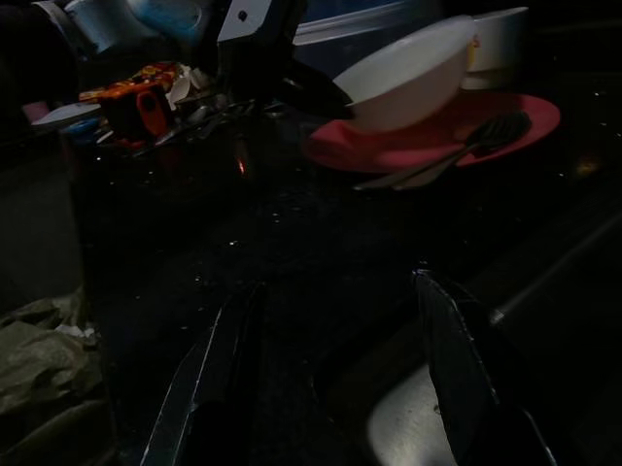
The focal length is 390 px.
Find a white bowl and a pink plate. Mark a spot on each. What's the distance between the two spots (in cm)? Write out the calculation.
White bowl: pixel (426, 77), depth ≈ 28.9 cm
Pink plate: pixel (335, 146), depth ≈ 38.3 cm
Gap in the image plane ≈ 6.9 cm
Depth gap = 38.3 - 28.9 = 9.4 cm
Straight-line distance = √(gap in the image plane² + depth gap²) = √(6.9² + 9.4²) = 11.7 cm
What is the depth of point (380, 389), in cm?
15.4
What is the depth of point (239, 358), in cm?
7.6
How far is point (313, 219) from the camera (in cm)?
28.2
